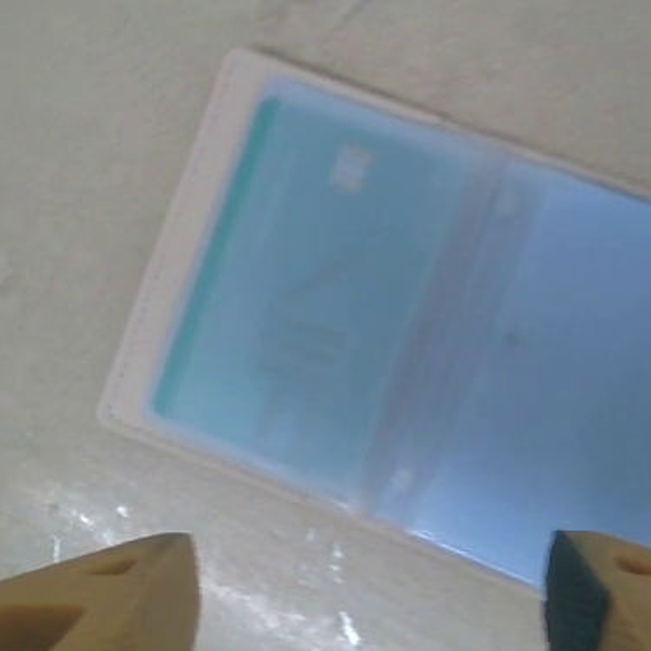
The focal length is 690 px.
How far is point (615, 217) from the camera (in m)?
0.170
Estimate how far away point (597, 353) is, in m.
0.167
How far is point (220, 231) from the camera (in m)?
0.181
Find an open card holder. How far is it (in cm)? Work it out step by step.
Location: (637, 374)
Edge pixels: (399, 533), (531, 152)
Size in pixels = √((531 - 399)² + (533 - 152)²) = 403 px
Physical size ≈ 10.2 cm
Distance from the camera = focal length × physical size / size in pixels = 690 × 10.2 / 403 = 17.5 cm
